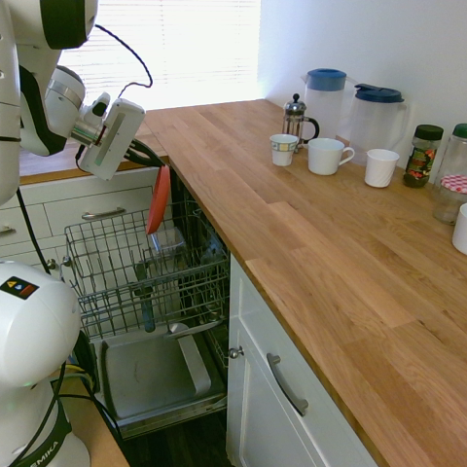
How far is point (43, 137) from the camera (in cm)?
69.9
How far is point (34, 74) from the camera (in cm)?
57.0
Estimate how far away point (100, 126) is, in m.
0.865
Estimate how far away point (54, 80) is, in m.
0.725
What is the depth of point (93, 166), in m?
0.918
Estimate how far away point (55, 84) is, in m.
0.725
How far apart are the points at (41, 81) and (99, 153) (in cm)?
31.9
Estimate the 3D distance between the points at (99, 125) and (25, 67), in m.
0.306
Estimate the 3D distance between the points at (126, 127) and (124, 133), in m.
0.016
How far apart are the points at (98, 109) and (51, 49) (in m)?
0.278
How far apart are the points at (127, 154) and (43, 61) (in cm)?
36.8
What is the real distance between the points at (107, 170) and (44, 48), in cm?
40.0
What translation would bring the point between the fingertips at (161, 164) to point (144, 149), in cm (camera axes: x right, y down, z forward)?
-3.4, -3.0, -4.1
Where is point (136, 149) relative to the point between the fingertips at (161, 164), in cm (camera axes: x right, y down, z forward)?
-5.2, -3.0, -4.5
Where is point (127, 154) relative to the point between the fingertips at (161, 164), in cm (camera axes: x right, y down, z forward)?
-7.4, -1.8, -4.3
